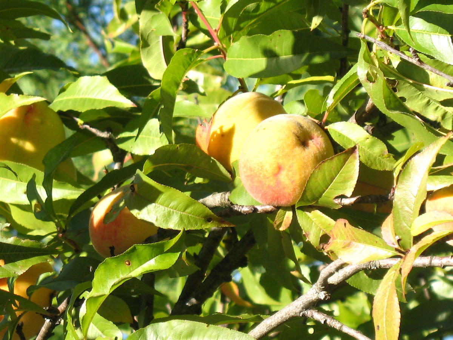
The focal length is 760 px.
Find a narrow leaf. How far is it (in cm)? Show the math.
Position in the image: (168, 207)
Endpoints: (127, 193), (228, 226)
Apparent size = sqrt((228 - 127)^2 + (226 - 193)^2) = 106 px
Actual size ≈ 7.2 cm
Depth = focal length * actual size / apparent size = 760 * 7.2 / 106 = 51.6 cm
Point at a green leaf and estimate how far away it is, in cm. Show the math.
Position in the image: (279, 53)
Endpoints: (225, 61), (348, 49)
Apparent size = sqrt((348 - 225)^2 + (61 - 49)^2) = 124 px
Actual size ≈ 9.5 cm
Depth = focal length * actual size / apparent size = 760 * 9.5 / 124 = 58.2 cm
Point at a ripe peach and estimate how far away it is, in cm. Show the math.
Position in the image: (281, 158)
Endpoints: (251, 195), (312, 120)
Apparent size = sqrt((312 - 251)^2 + (195 - 120)^2) = 97 px
Actual size ≈ 6.5 cm
Depth = focal length * actual size / apparent size = 760 * 6.5 / 97 = 50.9 cm
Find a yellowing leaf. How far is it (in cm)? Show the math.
Position in the image: (357, 244)
Endpoints: (328, 234), (396, 254)
Apparent size = sqrt((396 - 328)^2 + (254 - 234)^2) = 71 px
Actual size ≈ 4.5 cm
Depth = focal length * actual size / apparent size = 760 * 4.5 / 71 = 48.2 cm
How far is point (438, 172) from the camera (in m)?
0.50
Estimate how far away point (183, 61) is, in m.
0.59
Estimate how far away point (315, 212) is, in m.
0.51
